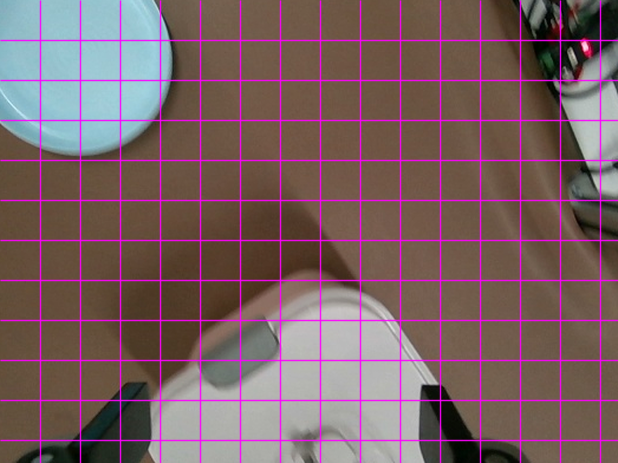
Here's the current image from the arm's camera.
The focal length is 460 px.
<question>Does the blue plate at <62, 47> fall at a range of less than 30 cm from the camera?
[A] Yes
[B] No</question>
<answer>[B]</answer>
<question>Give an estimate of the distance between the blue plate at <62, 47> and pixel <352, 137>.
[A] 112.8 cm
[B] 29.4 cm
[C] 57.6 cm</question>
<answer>[B]</answer>
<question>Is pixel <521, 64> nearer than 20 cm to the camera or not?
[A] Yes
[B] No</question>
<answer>[B]</answer>
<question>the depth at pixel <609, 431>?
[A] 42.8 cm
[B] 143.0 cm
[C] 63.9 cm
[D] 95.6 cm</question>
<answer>[C]</answer>
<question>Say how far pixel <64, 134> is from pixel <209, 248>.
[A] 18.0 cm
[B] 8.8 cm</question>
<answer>[A]</answer>
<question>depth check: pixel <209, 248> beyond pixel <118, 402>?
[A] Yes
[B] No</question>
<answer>[A]</answer>
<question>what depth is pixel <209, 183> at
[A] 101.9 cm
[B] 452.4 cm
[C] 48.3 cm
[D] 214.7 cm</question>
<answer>[C]</answer>
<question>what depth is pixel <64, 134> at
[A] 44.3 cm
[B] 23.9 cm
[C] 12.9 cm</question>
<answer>[A]</answer>
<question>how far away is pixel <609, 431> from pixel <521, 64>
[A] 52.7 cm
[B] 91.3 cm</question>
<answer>[A]</answer>
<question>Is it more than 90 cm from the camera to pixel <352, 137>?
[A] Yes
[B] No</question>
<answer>[B]</answer>
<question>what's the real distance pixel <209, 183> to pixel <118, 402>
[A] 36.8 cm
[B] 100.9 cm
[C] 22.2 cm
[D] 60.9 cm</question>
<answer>[A]</answer>
